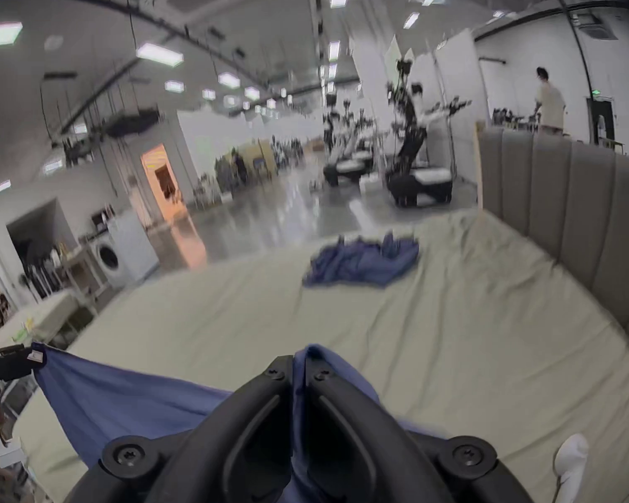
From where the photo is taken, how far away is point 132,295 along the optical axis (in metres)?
1.009

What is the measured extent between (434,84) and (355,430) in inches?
149.82

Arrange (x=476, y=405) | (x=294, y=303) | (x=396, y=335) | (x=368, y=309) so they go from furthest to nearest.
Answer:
(x=294, y=303), (x=368, y=309), (x=396, y=335), (x=476, y=405)

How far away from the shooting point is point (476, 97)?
1.781 metres

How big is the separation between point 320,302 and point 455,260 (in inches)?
16.93

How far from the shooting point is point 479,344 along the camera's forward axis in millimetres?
381

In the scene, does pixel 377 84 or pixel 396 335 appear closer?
pixel 396 335

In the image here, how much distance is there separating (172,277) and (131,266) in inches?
78.22

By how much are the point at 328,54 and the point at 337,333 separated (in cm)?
774.7

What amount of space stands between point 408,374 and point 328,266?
0.426 m

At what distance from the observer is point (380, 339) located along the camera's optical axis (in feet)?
1.559

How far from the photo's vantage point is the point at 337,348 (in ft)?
1.589

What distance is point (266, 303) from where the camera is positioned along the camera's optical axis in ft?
2.279

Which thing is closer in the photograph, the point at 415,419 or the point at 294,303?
the point at 415,419

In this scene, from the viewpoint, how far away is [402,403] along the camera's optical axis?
0.333 m

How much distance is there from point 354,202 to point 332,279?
2.532 m

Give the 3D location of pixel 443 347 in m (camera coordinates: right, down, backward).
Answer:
(0.262, 0.188, -0.409)

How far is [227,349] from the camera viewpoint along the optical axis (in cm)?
54.7

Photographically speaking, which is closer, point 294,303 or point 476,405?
point 476,405

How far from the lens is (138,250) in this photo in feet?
8.213

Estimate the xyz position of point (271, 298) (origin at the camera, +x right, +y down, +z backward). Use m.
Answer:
(-0.130, 0.144, -0.712)

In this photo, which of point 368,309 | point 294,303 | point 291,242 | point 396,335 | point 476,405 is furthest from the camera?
point 291,242

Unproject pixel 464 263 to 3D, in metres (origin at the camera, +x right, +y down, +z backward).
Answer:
(0.446, 0.030, -0.618)
